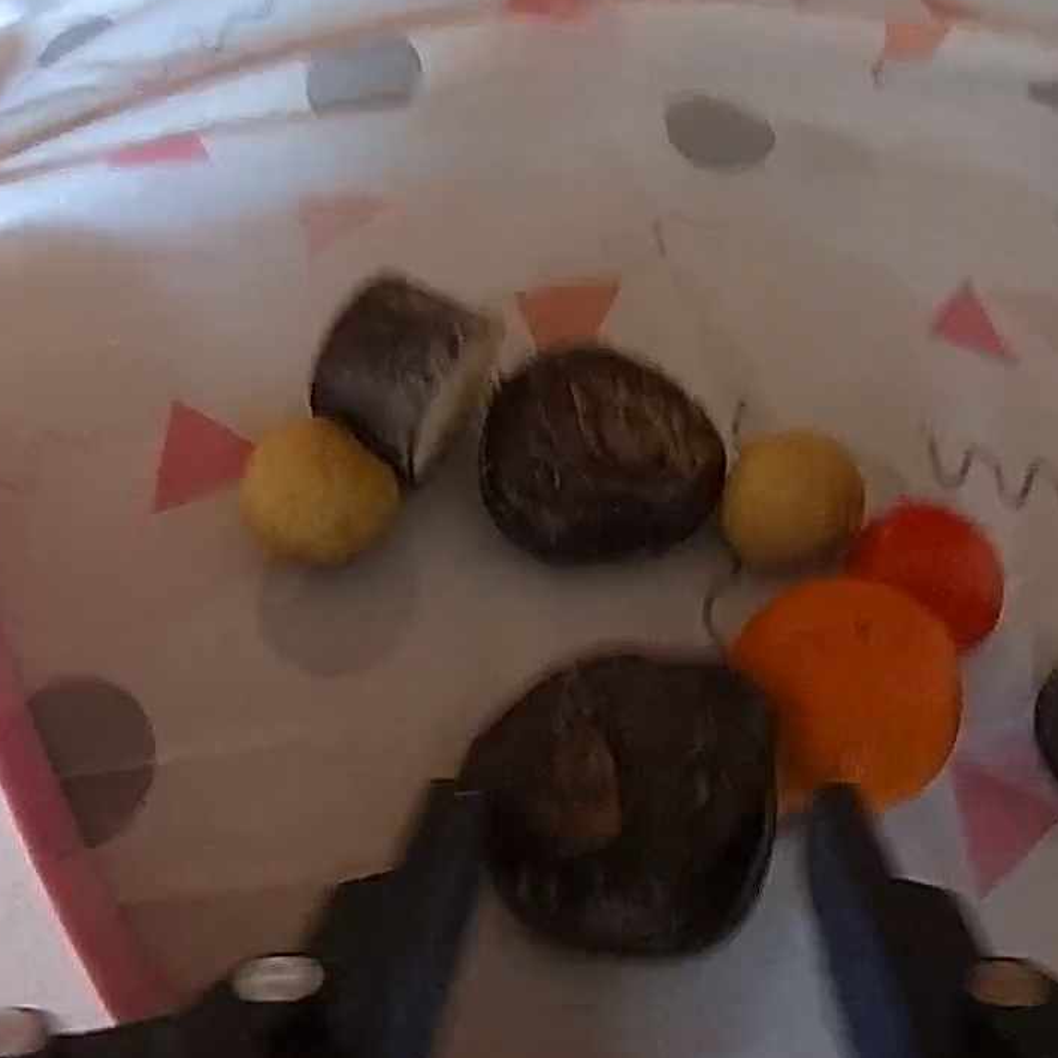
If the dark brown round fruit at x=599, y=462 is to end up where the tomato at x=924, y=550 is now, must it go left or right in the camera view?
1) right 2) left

1)

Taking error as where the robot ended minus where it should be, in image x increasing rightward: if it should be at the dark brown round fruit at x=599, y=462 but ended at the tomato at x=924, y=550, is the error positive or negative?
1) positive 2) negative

1)

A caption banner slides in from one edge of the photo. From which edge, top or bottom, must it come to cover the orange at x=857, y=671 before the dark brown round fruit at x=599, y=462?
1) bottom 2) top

1)

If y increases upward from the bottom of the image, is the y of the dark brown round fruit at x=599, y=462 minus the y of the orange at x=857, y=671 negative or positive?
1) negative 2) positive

2)

